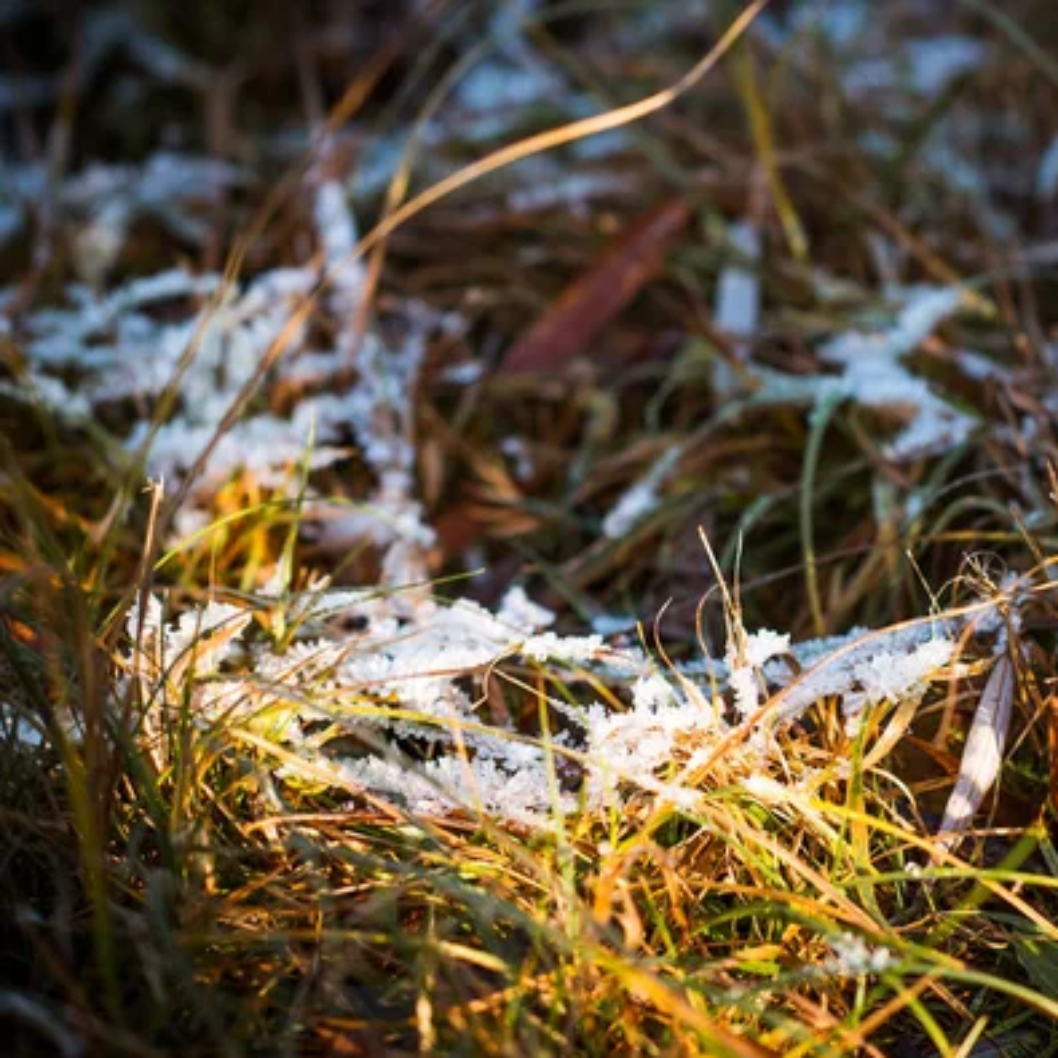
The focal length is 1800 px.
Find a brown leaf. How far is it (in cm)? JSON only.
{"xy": [598, 293], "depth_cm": 58.1}
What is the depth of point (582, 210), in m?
0.61
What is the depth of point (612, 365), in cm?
56.8
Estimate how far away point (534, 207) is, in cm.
61.3
